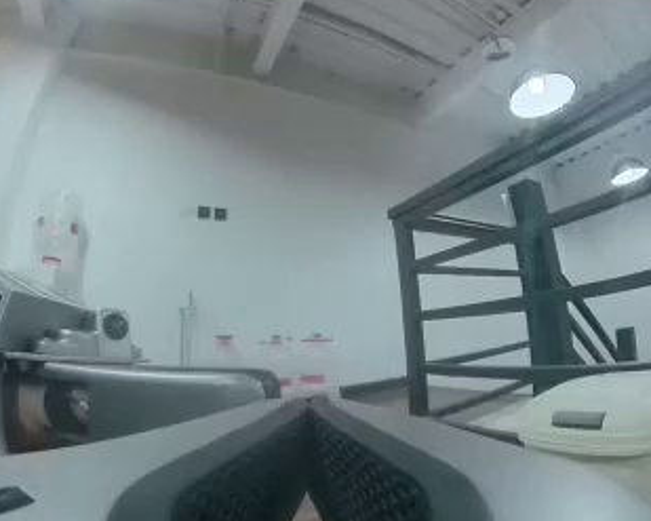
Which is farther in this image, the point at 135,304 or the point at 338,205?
the point at 338,205

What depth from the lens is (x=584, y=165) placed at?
5005mm

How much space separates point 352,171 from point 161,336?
2289 millimetres

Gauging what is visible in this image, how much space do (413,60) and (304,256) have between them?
248.8 centimetres

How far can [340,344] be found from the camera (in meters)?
2.655

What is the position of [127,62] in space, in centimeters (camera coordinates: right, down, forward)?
(-183.1, -181.0, 230.2)

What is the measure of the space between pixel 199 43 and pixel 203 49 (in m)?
0.097

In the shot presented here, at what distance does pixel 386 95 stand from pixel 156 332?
356.3 cm

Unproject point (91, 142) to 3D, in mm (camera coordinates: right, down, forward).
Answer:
(-1886, -925, 2086)

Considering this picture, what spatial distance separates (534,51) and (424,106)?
4.720 ft

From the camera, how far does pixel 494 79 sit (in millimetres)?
3187

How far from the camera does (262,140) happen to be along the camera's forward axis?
2.768 metres

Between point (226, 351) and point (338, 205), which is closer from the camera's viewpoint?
point (226, 351)

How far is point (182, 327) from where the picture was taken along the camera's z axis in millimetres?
2168

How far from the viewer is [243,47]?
2.837 meters

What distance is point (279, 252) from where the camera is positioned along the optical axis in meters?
2.610

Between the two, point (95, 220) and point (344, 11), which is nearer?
point (95, 220)

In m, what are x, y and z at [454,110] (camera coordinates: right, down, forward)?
(1.710, -1.941, 3.757)

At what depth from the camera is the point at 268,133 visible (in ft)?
9.204

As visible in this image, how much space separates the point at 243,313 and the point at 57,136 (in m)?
2.098

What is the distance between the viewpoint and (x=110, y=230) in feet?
6.810
